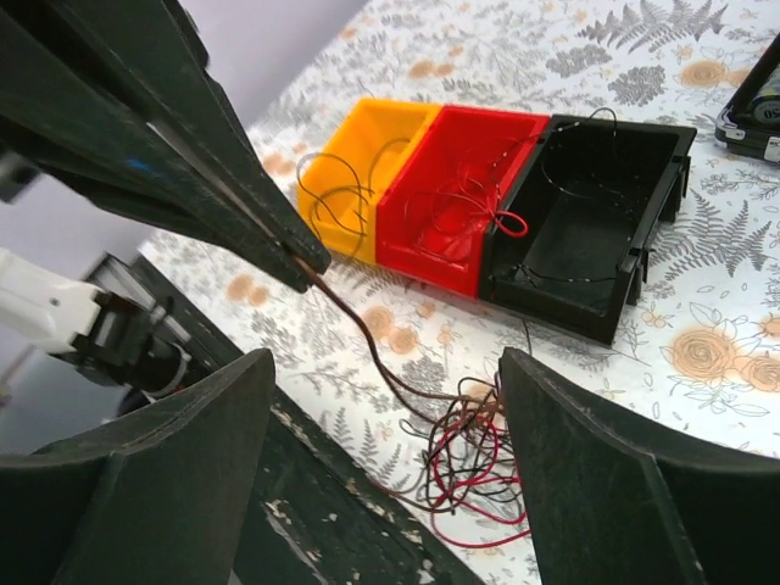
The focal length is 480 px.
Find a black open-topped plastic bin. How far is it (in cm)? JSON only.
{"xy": [594, 189], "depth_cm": 46.6}
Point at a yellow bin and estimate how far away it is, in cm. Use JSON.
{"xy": [383, 131], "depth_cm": 58.3}
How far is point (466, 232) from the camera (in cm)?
50.7
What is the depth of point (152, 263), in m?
0.72
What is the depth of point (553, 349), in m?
0.41
